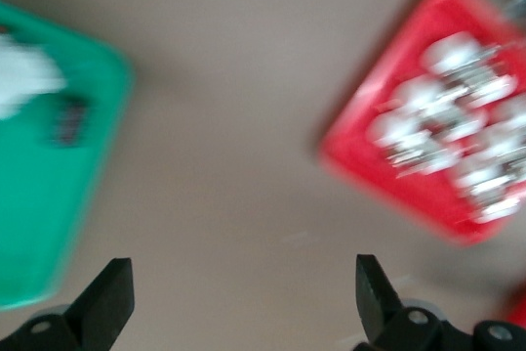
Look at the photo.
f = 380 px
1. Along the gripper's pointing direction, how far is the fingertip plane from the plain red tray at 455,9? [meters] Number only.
0.304
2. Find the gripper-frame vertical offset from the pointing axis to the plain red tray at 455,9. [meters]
0.170 up
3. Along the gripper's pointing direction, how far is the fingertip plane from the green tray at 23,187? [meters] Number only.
0.259
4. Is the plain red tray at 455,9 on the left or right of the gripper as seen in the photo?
right
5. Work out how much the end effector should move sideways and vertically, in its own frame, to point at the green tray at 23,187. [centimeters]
27.0 left and 3.6 down
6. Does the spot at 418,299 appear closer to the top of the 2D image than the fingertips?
no
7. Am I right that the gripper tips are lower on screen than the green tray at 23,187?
yes
